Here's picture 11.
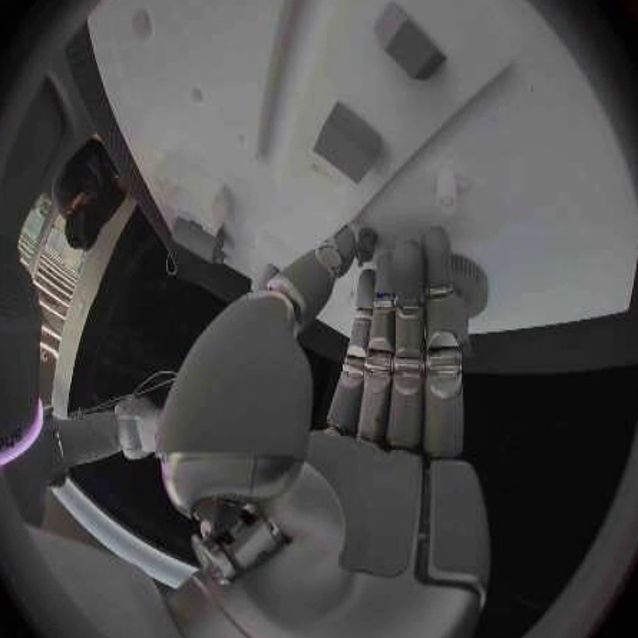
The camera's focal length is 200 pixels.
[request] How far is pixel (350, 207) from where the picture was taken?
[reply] 10.6 centimetres
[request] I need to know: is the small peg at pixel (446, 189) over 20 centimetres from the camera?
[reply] no
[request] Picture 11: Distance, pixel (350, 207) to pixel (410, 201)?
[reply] 3.4 centimetres
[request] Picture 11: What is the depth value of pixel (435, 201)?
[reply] 8.5 centimetres
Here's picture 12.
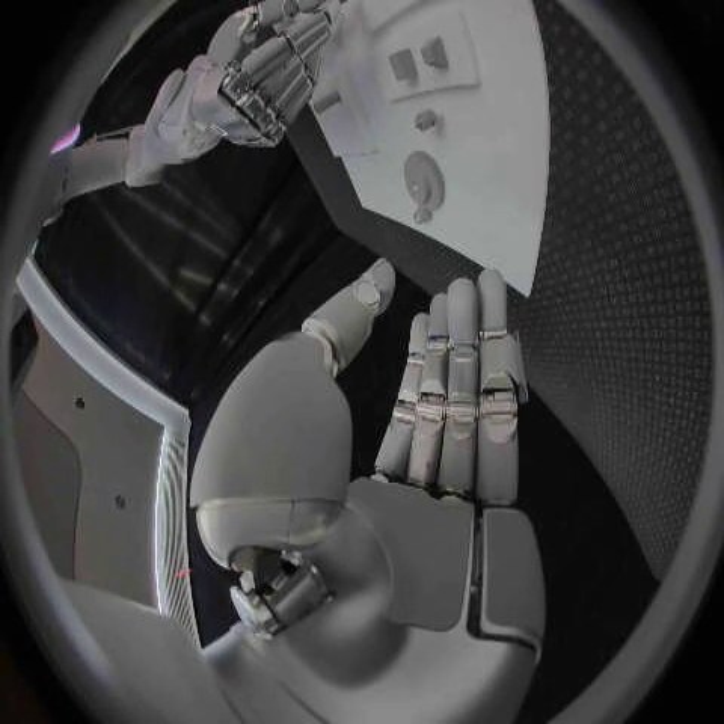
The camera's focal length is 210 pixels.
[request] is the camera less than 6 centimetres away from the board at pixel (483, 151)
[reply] no
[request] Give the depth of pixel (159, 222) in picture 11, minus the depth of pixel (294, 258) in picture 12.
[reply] -126.3 centimetres
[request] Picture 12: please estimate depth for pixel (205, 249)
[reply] 114.0 centimetres
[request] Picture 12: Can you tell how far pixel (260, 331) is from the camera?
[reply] 152.5 centimetres
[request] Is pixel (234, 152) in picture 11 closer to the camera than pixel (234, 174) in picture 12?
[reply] yes
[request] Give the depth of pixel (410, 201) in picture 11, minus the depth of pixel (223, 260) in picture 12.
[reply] -116.7 centimetres
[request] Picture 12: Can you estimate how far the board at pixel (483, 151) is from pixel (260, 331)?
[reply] 169.0 centimetres
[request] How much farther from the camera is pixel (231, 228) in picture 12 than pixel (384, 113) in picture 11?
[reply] 110.6 centimetres
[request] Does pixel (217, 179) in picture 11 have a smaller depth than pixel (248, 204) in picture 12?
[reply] yes
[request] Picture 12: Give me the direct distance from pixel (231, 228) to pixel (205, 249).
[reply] 23.3 centimetres
